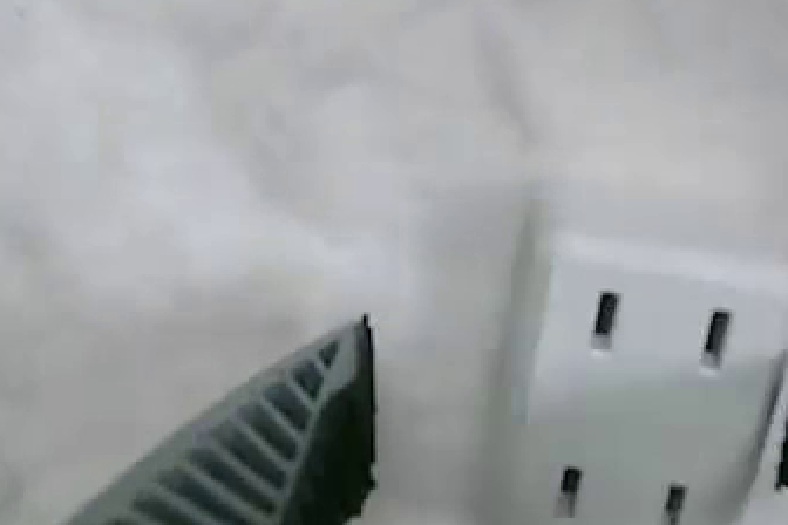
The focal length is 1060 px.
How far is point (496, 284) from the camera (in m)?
0.136
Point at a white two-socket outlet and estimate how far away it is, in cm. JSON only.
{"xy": [648, 350], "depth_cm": 11.6}
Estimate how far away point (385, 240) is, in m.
0.135
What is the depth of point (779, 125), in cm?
12.6
